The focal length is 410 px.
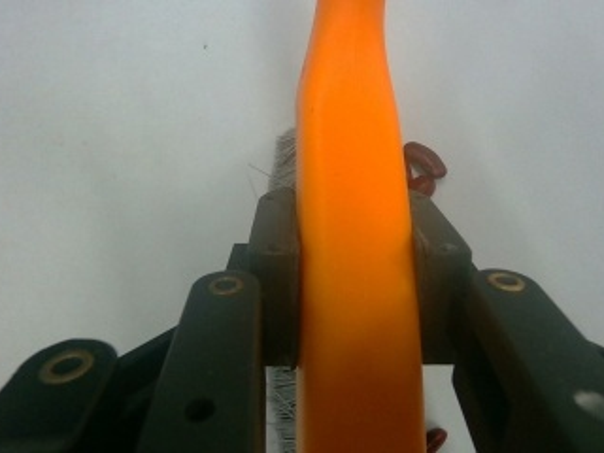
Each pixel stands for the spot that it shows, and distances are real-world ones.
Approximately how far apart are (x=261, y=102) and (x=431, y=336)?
11.7cm

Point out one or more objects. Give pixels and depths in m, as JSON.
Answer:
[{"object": "handle", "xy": [355, 284], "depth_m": 0.075}]

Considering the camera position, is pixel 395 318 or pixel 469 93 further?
pixel 469 93

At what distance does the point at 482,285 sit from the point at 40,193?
16.4 centimetres

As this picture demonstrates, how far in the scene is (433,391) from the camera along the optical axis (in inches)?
4.88

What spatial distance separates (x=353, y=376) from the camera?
0.237 ft

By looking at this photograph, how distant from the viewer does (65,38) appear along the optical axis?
18.0 centimetres

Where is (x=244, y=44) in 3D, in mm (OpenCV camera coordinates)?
(-24, -75, 170)

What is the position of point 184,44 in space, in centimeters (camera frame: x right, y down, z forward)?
(-4.9, -7.7, 17.3)

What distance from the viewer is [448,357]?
79 millimetres

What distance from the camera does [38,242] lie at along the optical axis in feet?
0.517

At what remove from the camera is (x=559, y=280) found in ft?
0.439

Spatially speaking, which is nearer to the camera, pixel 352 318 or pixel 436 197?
pixel 352 318

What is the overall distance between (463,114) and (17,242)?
0.578 ft

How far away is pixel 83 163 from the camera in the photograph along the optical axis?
0.538 ft

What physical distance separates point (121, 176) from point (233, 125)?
0.156 ft

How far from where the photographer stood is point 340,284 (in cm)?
7.6

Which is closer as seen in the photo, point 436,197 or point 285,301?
point 285,301
